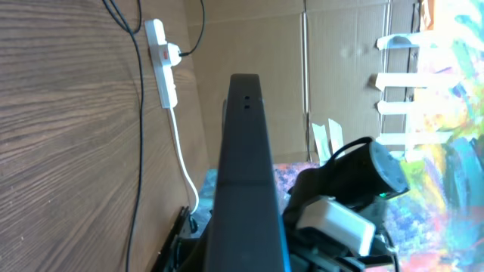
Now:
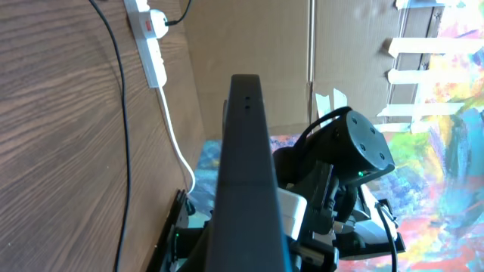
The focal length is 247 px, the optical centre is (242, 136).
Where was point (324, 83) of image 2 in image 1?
[319, 114]
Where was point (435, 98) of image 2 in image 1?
[425, 128]
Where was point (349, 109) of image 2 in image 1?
moved
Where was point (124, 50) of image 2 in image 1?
[145, 73]
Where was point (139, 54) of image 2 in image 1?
[155, 79]
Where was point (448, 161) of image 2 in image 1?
[447, 190]
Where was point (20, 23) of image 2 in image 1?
[77, 40]
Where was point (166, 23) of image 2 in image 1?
[180, 54]
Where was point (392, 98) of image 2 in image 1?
[383, 128]
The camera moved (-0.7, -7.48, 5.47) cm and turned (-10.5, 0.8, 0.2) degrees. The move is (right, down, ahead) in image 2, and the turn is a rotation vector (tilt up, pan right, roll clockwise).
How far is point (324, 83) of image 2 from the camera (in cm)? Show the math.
Match in image 1: (319, 114)
Lens distortion: small
With the camera's turn undone = (319, 114) rotated by (10.5, -0.8, -0.2) degrees = (318, 67)
Disparity in y = 67 − 83 = -16 px
Pixels from centre = 67 − 136 = -69 px
Depth = (focal length × move down − pixels from centre × move ahead) ÷ disparity = (247 × (-7.48) − (-69) × 5.47) ÷ (-16) = (-1847.56 − (-377.43)) ÷ (-16) = -1470.13 ÷ (-16) = 91.9 cm
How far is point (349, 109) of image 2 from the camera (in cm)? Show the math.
Match in image 1: it moved, so can't triangulate
Depth ≈ 23.0 cm
